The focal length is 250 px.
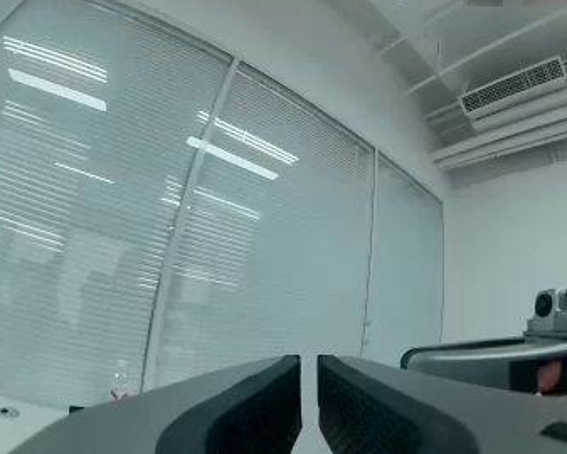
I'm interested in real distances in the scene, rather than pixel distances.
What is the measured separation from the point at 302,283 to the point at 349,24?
2073 millimetres

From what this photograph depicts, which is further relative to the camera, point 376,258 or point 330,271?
point 376,258

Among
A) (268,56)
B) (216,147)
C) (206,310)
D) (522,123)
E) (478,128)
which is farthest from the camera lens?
(478,128)

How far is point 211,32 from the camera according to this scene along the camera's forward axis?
1.083 m

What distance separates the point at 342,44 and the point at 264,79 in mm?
887

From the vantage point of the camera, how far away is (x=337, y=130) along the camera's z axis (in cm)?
144.8

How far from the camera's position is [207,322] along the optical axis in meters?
0.917

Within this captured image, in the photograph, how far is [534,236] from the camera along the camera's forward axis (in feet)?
5.007

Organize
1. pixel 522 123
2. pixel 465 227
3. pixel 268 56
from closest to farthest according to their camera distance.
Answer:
pixel 268 56
pixel 522 123
pixel 465 227

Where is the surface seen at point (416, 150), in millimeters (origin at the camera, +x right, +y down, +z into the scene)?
(1101, -649, 1915)

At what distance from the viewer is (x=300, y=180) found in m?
1.248

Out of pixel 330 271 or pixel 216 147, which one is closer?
pixel 216 147

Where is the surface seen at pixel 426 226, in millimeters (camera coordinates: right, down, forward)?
(1130, -11, 1833)

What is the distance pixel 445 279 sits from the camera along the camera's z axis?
6.083 ft

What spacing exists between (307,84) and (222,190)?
2.771 feet

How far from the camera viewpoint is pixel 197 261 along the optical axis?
93.8cm

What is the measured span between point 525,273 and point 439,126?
1574 mm

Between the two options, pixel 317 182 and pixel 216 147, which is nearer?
pixel 216 147

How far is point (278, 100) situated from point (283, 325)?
3.662 ft

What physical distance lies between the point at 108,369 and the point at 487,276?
2526 mm

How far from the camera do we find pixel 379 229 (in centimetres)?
149.9

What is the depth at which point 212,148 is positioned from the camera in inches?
40.61

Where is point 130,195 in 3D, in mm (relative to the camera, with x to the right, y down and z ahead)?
(-545, -112, 836)
